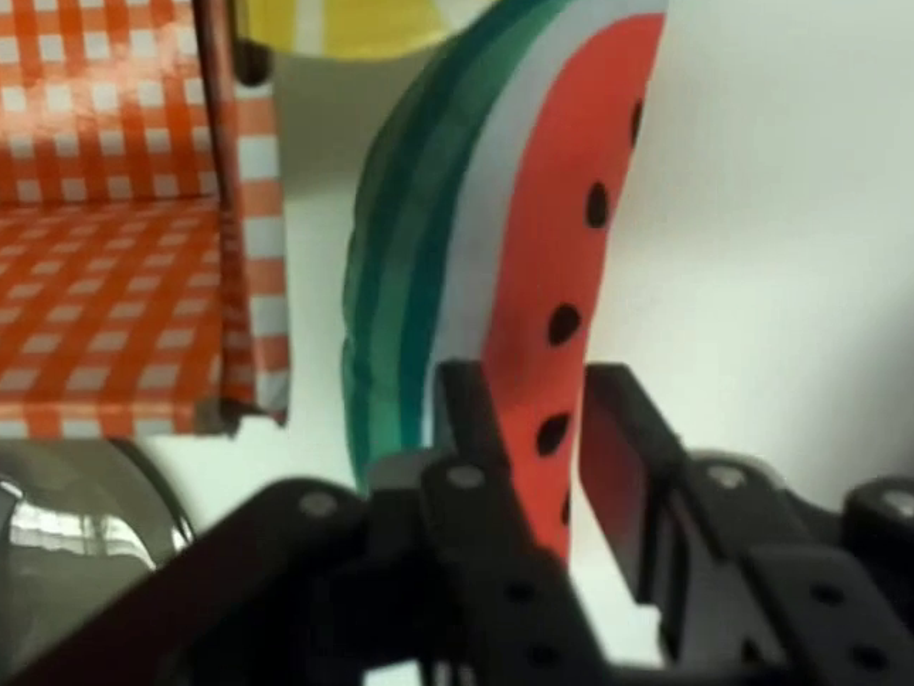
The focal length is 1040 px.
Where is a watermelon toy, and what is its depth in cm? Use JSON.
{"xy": [506, 142], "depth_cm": 16.8}
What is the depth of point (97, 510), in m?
0.252
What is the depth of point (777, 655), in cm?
9.1
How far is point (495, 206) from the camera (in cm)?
16.9
